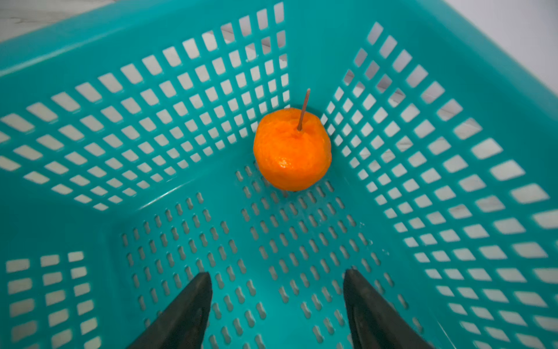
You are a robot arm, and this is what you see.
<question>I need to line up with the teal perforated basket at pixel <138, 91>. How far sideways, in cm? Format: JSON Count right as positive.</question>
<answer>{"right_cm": -7.1}</answer>
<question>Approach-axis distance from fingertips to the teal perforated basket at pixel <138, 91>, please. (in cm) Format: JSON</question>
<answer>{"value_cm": 5.0}</answer>
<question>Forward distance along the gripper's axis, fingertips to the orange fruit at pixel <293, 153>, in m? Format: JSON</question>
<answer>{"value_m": 0.061}</answer>
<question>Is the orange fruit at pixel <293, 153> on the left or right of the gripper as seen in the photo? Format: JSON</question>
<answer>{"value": "right"}</answer>
